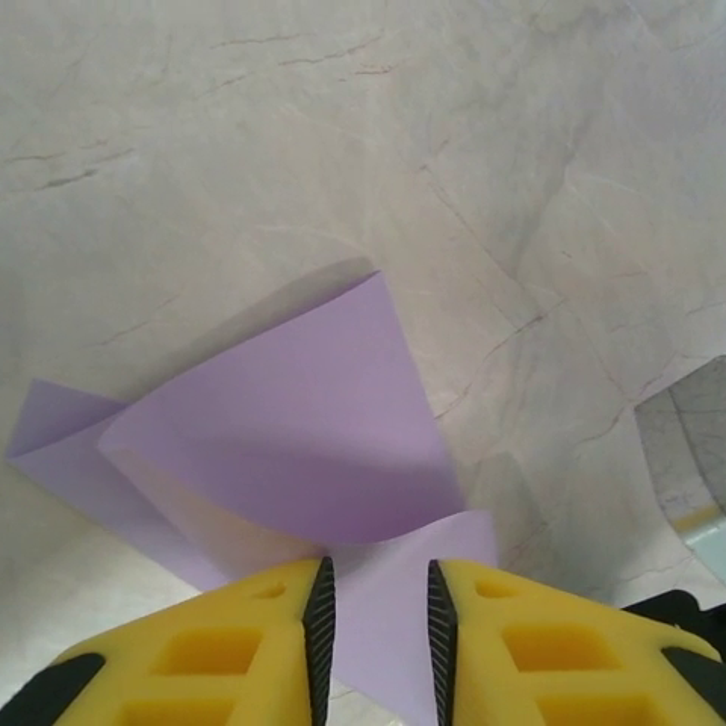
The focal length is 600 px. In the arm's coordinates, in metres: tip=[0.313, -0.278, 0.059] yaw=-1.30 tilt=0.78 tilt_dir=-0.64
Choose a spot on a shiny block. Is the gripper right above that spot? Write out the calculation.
Shiny block: pixel (725, 454)
Going straight down, the gripper lands at: (286, 544)
Gap right in the picture ≈ 0.055 m
Gap up in the picture ≈ 0.019 m
Picture right, in the arm's axes = (cos(yaw), sin(yaw)) = (cos(-1.30), sin(-1.30)) = (0.267, -0.964)
Picture up, in the arm's axes = (-sin(yaw), cos(yaw)) = (0.964, 0.267)
Move = gap right × picture right + gap up × picture up = 0.055 × (0.267, -0.964) + 0.019 × (0.964, 0.267) = (0.033, -0.048) m
Goal = tip + move = (0.313, -0.278) + (0.033, -0.048) = (0.346, -0.326) m
Length of the move = √(0.033² + (-0.048)²) = 0.058 m
Lined up (within 0.02 m)? 0.058 ≥ 0.02, so no
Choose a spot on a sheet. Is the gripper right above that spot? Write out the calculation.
Sheet: pixel (295, 439)
Going straight down, the gripper lands at: (286, 544)
Gap right in the picture ≈ 0.007 m
Gap up in the picture ≈ 0.019 m
Picture right, in the arm's axes = (cos(yaw), sin(yaw)) = (cos(-1.30), sin(-1.30)) = (0.267, -0.964)
Picture up, in the arm's axes = (-sin(yaw), cos(yaw)) = (0.964, 0.267)
Move = gap right × picture right + gap up × picture up = 0.007 × (0.267, -0.964) + 0.019 × (0.964, 0.267) = (0.020, -0.002) m
Goal = tip + move = (0.313, -0.278) + (0.020, -0.002) = (0.333, -0.280) m
Length of the move = √(0.020² + (-0.002)²) = 0.02010 m
Lined up (within 0.02 m)? 0.02010 ≥ 0.02, so no
